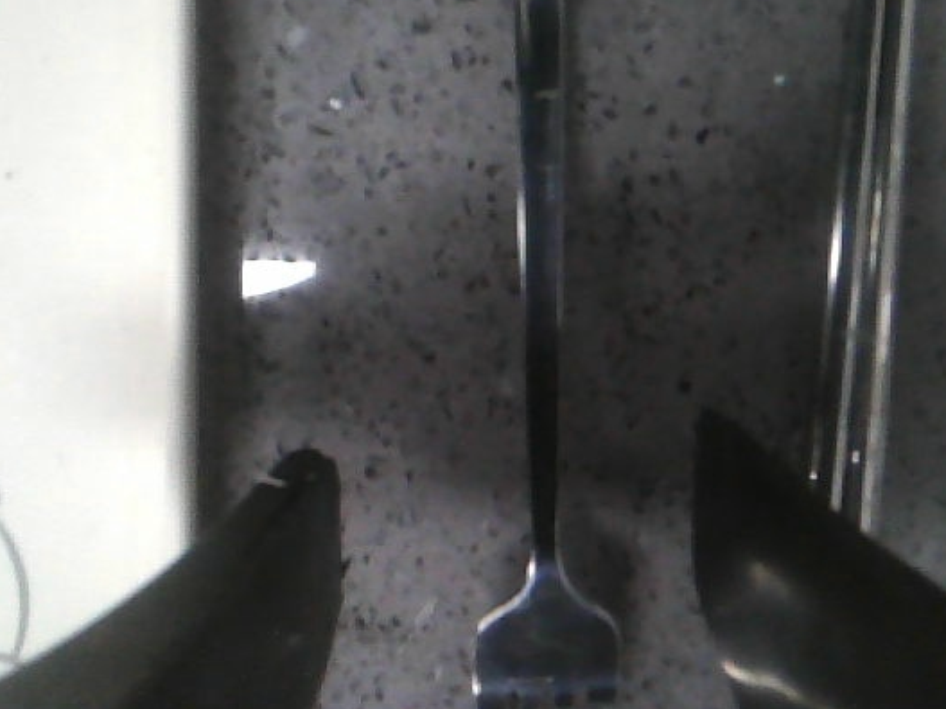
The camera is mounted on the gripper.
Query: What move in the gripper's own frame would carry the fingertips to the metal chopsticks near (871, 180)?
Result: right: 2.2 in, up: 1.3 in, forward: 1.7 in
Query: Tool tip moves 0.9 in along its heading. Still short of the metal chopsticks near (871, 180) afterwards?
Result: yes
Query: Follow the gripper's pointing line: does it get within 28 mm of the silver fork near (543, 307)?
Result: yes
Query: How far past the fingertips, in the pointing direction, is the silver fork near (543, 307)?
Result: 1.5 in
